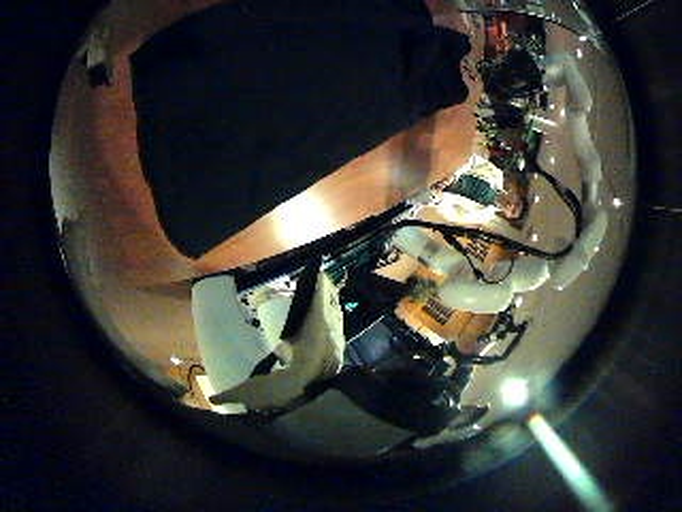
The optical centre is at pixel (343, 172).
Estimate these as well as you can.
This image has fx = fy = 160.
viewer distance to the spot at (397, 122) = 10 inches
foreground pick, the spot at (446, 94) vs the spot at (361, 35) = The spot at (361, 35)
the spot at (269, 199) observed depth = 7 inches
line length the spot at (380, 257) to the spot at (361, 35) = 24 inches
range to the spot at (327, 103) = 7 inches
